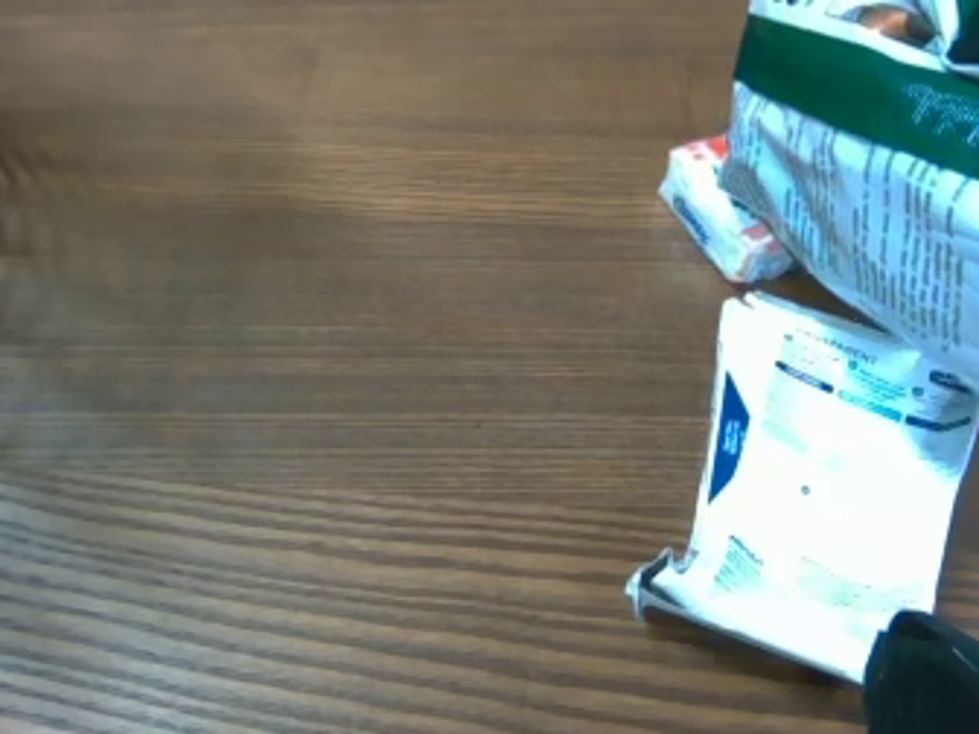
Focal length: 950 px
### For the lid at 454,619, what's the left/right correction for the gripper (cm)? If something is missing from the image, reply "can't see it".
can't see it

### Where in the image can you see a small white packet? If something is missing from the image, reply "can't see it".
811,493

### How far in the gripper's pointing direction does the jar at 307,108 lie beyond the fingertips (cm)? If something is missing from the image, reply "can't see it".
can't see it

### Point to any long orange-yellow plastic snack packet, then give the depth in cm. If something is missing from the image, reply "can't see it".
can't see it

